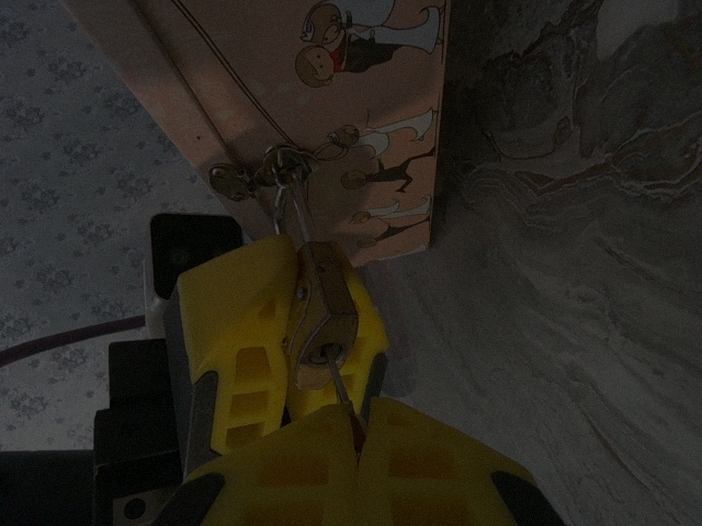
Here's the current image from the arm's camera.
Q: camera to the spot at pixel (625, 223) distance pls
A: 103 mm
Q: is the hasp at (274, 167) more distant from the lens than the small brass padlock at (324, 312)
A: Yes
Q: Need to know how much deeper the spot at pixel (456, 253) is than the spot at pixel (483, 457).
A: 144 mm
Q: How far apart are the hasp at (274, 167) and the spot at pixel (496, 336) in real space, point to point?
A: 115 mm
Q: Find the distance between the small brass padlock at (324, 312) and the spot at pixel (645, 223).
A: 76 mm
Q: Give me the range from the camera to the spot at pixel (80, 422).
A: 618 mm
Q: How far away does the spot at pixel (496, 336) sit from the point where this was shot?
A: 182 mm
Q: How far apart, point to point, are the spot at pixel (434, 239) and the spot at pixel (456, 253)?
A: 32 mm
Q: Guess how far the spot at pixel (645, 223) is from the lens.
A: 97 mm
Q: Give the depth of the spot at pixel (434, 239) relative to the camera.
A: 241 mm
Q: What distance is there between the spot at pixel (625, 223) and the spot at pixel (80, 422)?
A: 733 mm
